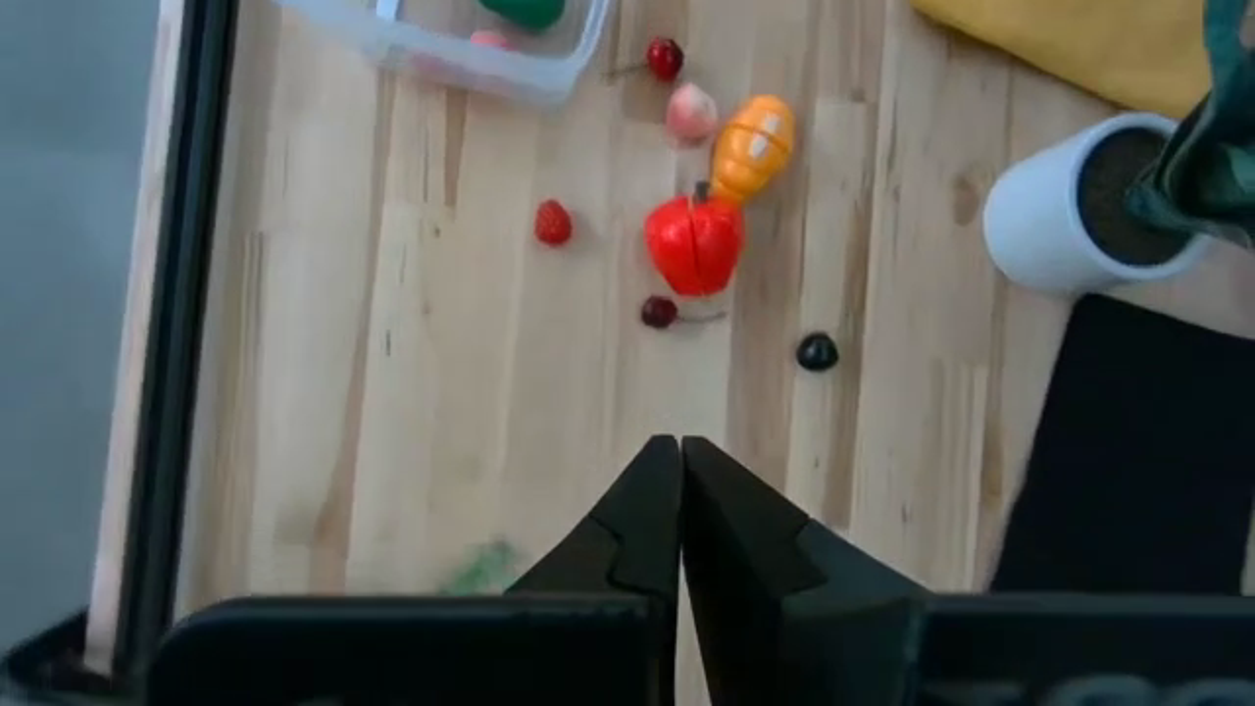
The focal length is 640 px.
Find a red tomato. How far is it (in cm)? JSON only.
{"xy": [697, 242], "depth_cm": 35.5}
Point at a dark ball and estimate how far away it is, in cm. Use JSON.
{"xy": [818, 353], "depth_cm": 39.1}
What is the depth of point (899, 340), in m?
0.416
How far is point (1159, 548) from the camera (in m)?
0.412
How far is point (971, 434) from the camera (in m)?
0.419
